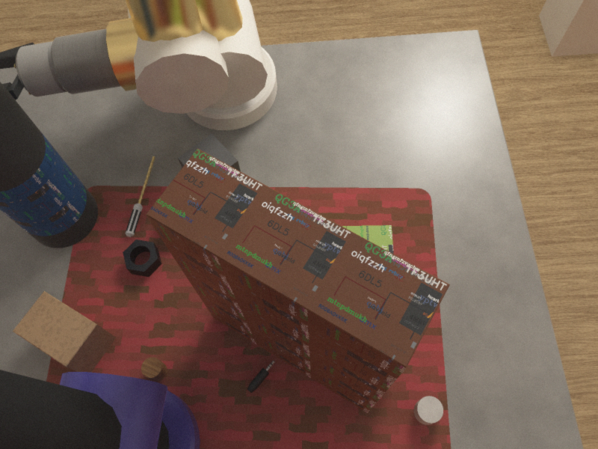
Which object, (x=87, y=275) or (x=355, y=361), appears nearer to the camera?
(x=355, y=361)

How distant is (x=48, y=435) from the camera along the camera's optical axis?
383mm

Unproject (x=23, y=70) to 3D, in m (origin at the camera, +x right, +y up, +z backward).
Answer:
(-0.318, 0.177, -0.654)

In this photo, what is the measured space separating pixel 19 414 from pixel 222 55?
441 mm

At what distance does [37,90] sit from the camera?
2.198 feet

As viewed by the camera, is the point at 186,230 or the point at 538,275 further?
the point at 538,275

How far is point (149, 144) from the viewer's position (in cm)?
77.0

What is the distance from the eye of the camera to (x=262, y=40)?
177.8 cm

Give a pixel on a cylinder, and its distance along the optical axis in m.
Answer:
(428,410), 0.599 m

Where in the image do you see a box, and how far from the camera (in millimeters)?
[296, 279], 380 millimeters

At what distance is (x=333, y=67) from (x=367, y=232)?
0.283 meters

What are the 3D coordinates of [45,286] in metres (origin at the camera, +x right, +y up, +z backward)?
(-0.310, -0.076, -0.692)

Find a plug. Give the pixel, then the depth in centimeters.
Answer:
(259, 378), 63.2 centimeters

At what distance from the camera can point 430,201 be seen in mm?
724

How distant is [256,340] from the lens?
630 mm

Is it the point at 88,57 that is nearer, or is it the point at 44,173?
the point at 44,173

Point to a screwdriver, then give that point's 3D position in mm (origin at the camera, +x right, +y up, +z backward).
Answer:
(137,207), at (-205, 21, -720)

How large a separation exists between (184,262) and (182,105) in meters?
0.278

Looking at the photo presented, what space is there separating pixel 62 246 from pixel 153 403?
0.993 ft

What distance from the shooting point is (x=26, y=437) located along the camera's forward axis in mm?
364

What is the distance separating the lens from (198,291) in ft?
1.851
